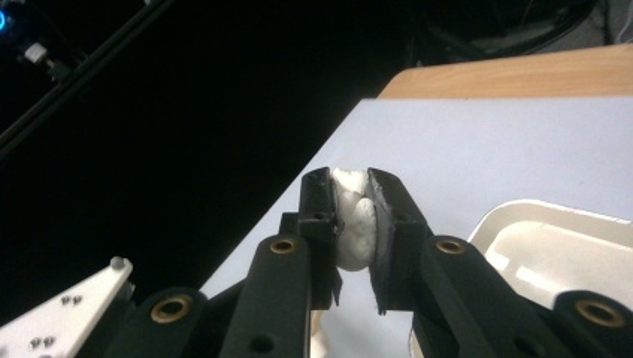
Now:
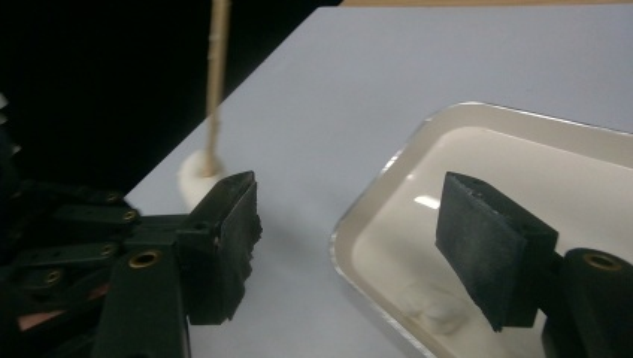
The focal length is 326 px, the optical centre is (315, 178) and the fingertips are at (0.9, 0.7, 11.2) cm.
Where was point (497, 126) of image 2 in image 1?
[555, 221]
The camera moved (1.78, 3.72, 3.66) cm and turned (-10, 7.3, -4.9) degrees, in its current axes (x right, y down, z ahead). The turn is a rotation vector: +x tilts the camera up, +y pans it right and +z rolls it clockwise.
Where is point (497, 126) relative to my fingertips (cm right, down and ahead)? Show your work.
Same point in image 1: (555, 221)
Lens distortion: small
With the camera's turn undone = (555, 221) rotated by (10, -7.3, 4.9) degrees = (492, 180)
Shift in y = 180 - 126 = 54 px
Pixels from centre = 180 - 178 = 2 px
Depth = (focal length * move down - pixels from centre * move ahead) / shift = (326 * 3.72 - 2 * 3.66) / 54 = (1212.72 - 7.32) / 54 = 1205.4 / 54 = 22.3 cm
Right of the camera = (x - centre x) * depth / focal length = (497 - 315) * 22.3 / 326 = 12.4 cm
Down from the camera = (y - centre y) * depth / focal length = (126 - 178) * 22.3 / 326 = -3.6 cm
Offset = (right, down, depth) - fingertips = (12.4, -3.6, 22.3) - (0.9, 0.7, 11.2) = (11.5, -4.3, 11.1) cm
Between the fingers? no
